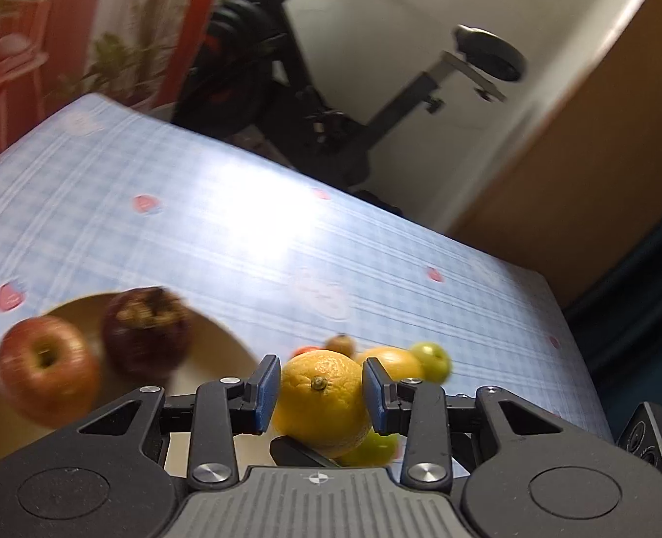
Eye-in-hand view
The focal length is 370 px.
Input: How far into the scene is the plate at (229, 353), counting from the camera, in millimeters?
Output: 221 mm.
Input: Where along the depth axis is the tabletop at (209, 221), counting from the camera, in millimeters?
Output: 310 mm.
Input: The plate at (229, 353) from the tabletop at (209, 221), distance, in millimeters?
Output: 137 mm.
Input: Using depth, how far is pixel (131, 430) from pixel (588, 447), in millimeters?
Output: 98 mm.
Input: At what distance from the camera does pixel (216, 429) appear, in millimeters?
Output: 73 mm.
Input: From the camera, how far is pixel (131, 430), in millimeters?
Output: 66 mm.
Input: Along the viewing direction, how far away is pixel (358, 217), in millimeters?
Output: 427 mm.
Input: Tell me how far into the scene pixel (588, 447) sits, measured from the camera. Answer in millimeters.
Output: 56 mm.
